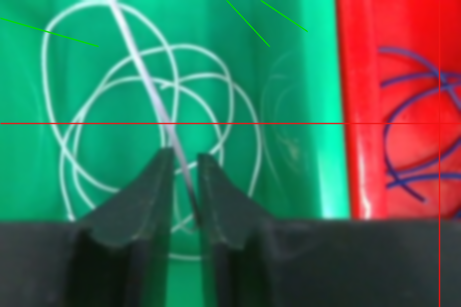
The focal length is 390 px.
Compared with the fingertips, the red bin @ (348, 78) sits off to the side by 4.8 centimetres right.
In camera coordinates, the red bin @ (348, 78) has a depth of 11.2 centimetres.
